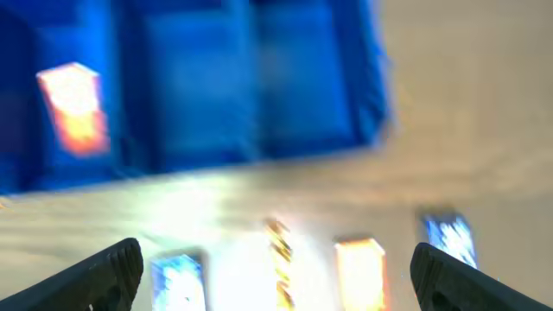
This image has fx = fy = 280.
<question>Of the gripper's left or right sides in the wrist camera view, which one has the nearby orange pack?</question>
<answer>right</answer>
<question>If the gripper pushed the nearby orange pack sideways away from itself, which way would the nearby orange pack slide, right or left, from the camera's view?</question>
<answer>right</answer>
